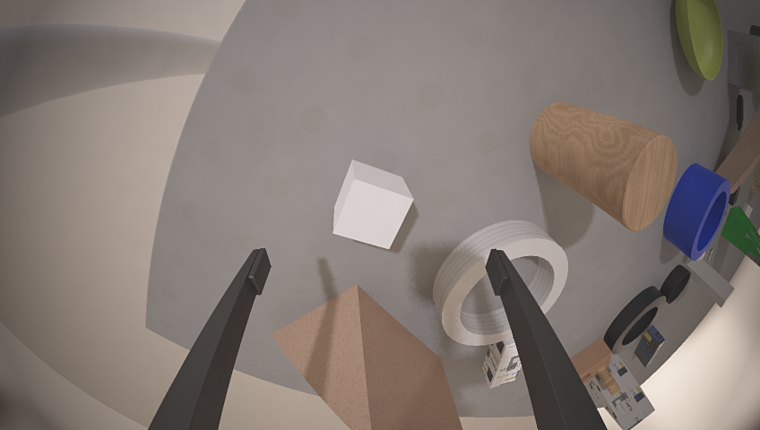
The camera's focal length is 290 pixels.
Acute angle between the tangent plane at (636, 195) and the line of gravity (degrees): 90
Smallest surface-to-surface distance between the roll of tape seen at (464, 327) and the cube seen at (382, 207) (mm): 53
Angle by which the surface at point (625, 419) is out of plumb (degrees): 0
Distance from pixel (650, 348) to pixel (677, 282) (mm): 185
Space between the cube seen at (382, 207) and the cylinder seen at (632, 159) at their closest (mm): 81
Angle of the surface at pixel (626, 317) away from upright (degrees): 0
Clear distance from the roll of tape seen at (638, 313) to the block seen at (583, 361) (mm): 7
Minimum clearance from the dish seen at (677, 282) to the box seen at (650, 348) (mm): 96
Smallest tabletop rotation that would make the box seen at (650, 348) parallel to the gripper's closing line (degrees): 65
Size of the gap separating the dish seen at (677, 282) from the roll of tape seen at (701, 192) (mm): 83
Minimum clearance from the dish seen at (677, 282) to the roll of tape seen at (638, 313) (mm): 9
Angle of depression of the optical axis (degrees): 61
